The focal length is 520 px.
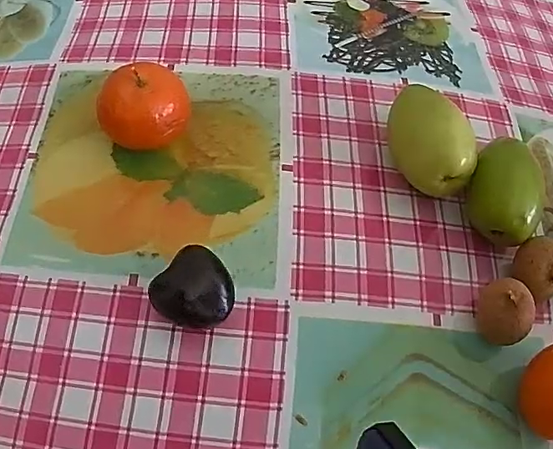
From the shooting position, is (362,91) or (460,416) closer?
(460,416)

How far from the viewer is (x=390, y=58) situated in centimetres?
27.4

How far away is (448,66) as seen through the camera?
278 mm

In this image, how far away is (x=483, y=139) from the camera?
9.95 inches

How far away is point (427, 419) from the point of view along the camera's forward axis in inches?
7.10

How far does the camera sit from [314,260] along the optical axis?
0.208m

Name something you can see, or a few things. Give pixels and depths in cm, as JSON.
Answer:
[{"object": "cloth", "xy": [123, 400], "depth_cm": 17.1}]

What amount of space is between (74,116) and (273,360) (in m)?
0.151

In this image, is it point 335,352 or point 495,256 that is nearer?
point 335,352

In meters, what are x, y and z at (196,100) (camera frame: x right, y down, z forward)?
(-0.037, -0.061, 0.245)

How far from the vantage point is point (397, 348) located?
193mm

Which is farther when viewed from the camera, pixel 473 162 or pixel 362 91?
pixel 362 91

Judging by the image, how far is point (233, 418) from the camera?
173 mm

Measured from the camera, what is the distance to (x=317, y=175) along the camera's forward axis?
0.229 m

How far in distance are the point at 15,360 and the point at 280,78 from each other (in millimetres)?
183

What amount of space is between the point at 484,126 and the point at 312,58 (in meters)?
0.098

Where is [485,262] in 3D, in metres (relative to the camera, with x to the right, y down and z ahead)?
(0.095, 0.014, 0.218)

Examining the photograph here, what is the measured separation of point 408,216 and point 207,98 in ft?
0.362
